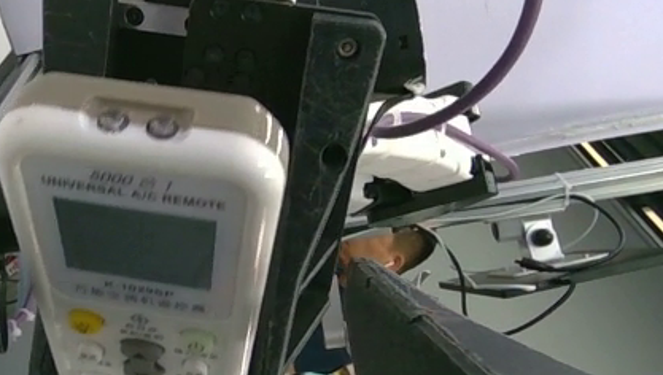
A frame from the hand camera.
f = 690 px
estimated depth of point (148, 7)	8.8 inches
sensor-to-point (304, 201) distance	8.0 inches
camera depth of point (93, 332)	5.8 inches
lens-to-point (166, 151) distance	4.1 inches
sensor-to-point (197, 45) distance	8.7 inches
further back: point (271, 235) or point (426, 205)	point (426, 205)
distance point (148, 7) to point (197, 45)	0.9 inches
